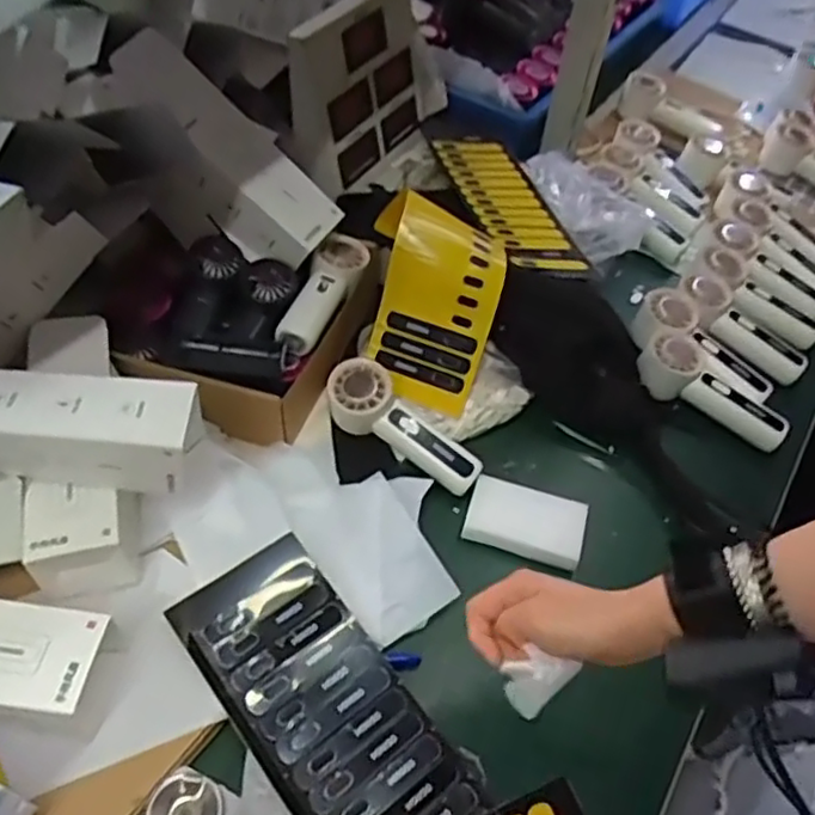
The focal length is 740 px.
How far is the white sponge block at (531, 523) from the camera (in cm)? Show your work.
Opposite edges: (467, 507), (583, 541)
Real size ≈ 10.7 cm
Size in pixels = √((583 - 467)² + (541 - 507)²) = 121 px
Distance = focal length × real size / size in pixels = 740 × 10.7 / 121 = 65.4 cm
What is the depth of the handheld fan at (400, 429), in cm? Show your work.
Opposite edges: (332, 369), (462, 495)
Real size ≈ 16.8 cm
Size in pixels = √((462 - 332)² + (495 - 369)²) = 181 px
Distance = focal length × real size / size in pixels = 740 × 16.8 / 181 = 68.7 cm
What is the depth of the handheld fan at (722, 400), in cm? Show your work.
Opposite edges: (647, 344), (771, 453)
Real size ≈ 16.7 cm
Size in pixels = √((771 - 647)² + (453 - 344)²) = 165 px
Distance = focal length × real size / size in pixels = 740 × 16.7 / 165 = 74.9 cm
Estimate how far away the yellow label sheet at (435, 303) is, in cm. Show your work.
Opposite edges: (452, 214), (396, 396)
Real size ≈ 18.4 cm
Size in pixels = √((452 - 396)² + (396 - 214)²) = 190 px
Distance = focal length × real size / size in pixels = 740 × 18.4 / 190 = 71.7 cm
